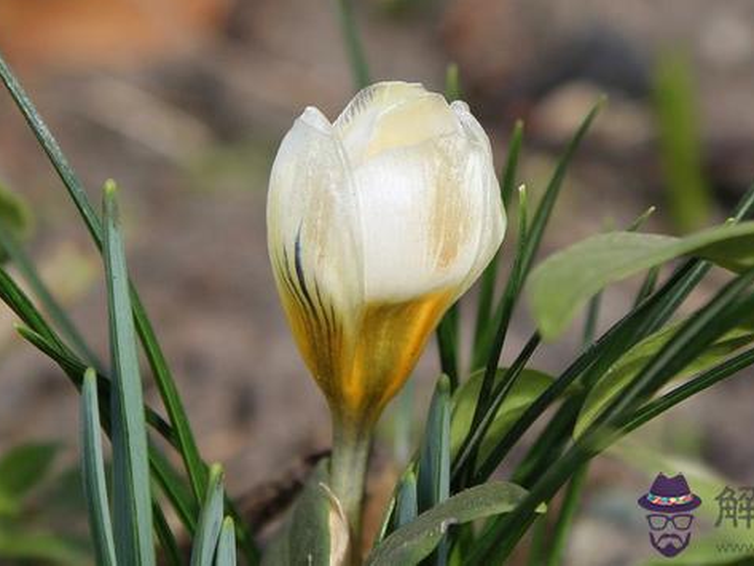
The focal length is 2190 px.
The true width of the crocus flower seen at [378, 247] is 1.0 inches.
Physically, the crocus flower seen at [378, 247] is about 2.0 inches in length.
The camera is separated from the crocus flower seen at [378, 247] by 9.7 inches.
